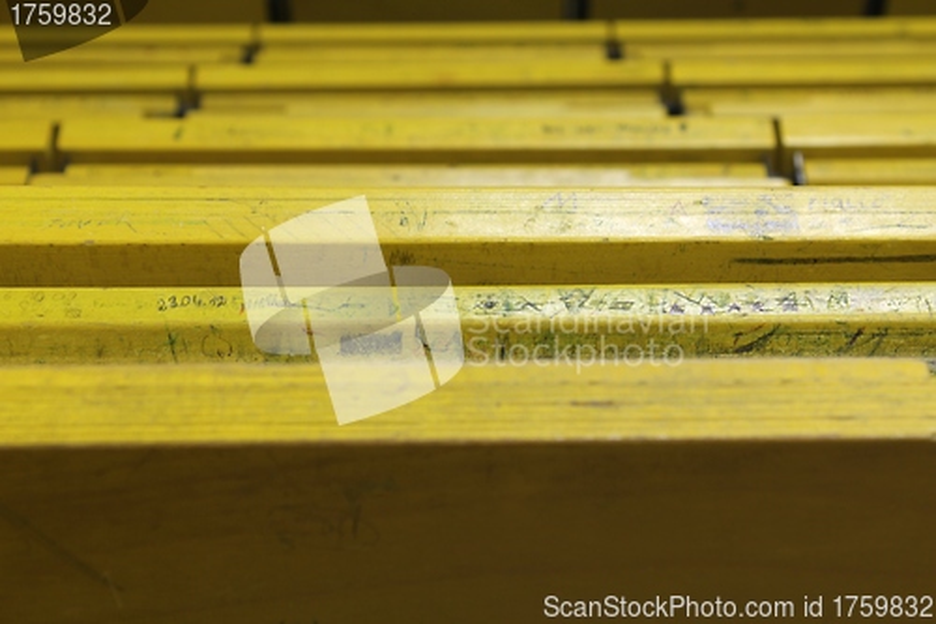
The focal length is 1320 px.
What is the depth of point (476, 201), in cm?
174.1
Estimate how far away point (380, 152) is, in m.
2.119
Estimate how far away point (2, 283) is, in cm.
170.9
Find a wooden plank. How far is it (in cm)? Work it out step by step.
Location: (424, 175)
Opposite edges: (30, 180), (789, 180)
Apparent size = 789 - 30 = 759 px
Physical size ≈ 120.0 cm
Distance from the camera = focal length · physical size / apparent size = 1320 · 120.0 / 759 = 208.7 cm
